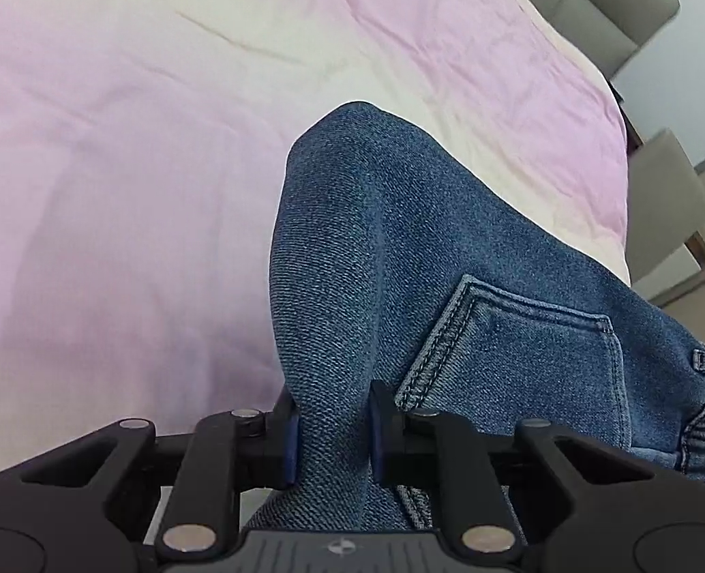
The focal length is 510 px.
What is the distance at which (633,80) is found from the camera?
1372 millimetres

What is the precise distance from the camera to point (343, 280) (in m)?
0.143

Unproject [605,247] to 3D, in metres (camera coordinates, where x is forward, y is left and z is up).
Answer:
(0.838, -0.458, 0.067)

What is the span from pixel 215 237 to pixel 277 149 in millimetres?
109

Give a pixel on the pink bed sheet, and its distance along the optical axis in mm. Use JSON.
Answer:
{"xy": [31, 121], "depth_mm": 249}

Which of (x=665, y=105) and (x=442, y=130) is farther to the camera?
(x=665, y=105)

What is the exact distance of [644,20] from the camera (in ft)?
3.553

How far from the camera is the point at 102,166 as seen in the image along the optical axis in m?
0.272

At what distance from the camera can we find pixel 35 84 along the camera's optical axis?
10.19 inches

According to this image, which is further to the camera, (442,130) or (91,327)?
(442,130)

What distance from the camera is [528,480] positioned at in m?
0.087

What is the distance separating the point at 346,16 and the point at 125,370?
535mm

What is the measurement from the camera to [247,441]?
101 millimetres

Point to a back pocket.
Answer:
(515, 353)

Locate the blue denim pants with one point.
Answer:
[407,277]

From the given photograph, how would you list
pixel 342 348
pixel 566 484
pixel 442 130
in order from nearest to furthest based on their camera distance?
pixel 566 484, pixel 342 348, pixel 442 130

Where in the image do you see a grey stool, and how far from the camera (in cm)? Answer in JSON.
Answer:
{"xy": [665, 202], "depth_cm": 115.6}

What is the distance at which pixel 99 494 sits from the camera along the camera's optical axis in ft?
0.218

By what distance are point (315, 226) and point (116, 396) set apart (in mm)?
144

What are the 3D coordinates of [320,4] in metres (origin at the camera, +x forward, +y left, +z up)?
(0.553, 0.038, 0.343)

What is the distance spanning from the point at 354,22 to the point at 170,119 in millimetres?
370
